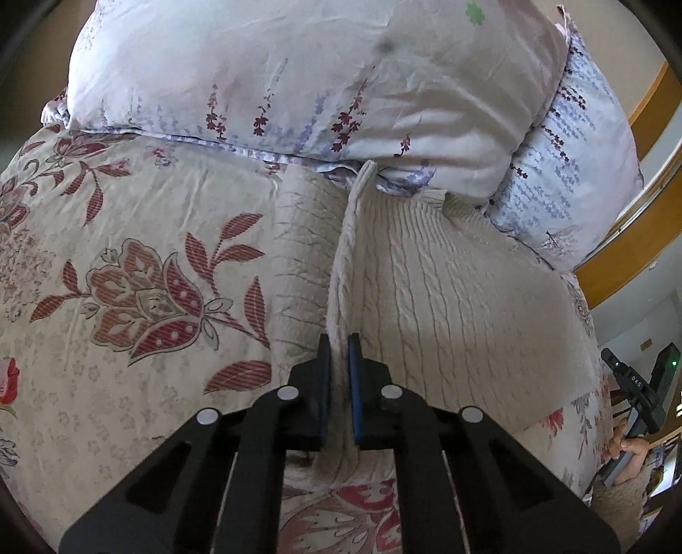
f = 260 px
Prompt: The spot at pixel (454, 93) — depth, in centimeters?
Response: 16.2

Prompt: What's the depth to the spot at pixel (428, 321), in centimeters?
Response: 16.3

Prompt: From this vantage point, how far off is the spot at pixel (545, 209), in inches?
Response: 12.1

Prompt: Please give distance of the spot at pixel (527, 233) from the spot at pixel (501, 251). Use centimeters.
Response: 11.0

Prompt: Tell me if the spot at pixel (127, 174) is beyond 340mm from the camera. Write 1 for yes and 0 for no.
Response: 0

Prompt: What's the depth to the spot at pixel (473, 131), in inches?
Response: 8.0

